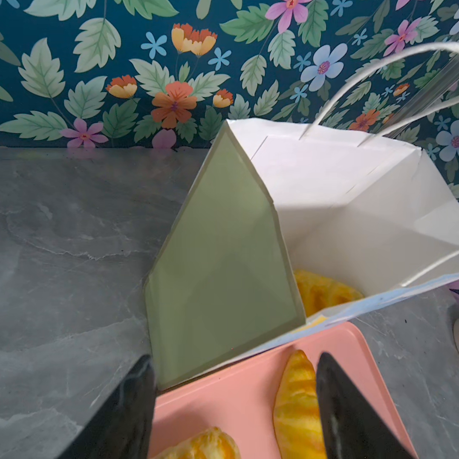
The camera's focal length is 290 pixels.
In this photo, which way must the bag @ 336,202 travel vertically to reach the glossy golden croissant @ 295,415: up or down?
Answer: Down
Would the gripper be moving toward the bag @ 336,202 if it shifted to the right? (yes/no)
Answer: Yes
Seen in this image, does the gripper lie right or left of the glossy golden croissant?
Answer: Left
